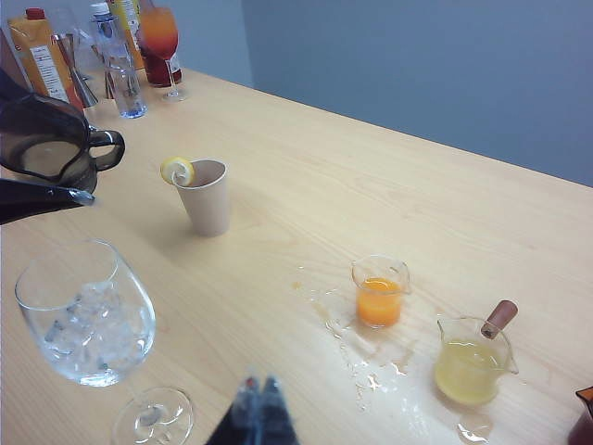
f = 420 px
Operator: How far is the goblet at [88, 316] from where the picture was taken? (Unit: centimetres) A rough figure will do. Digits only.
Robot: 29
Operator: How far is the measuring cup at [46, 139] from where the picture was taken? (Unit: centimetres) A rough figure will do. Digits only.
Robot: 29
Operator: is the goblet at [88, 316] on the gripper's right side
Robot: no
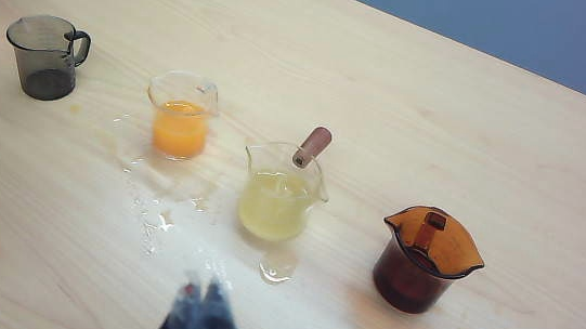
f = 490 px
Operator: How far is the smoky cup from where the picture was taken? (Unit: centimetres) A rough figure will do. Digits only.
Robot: 45
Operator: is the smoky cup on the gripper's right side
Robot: no
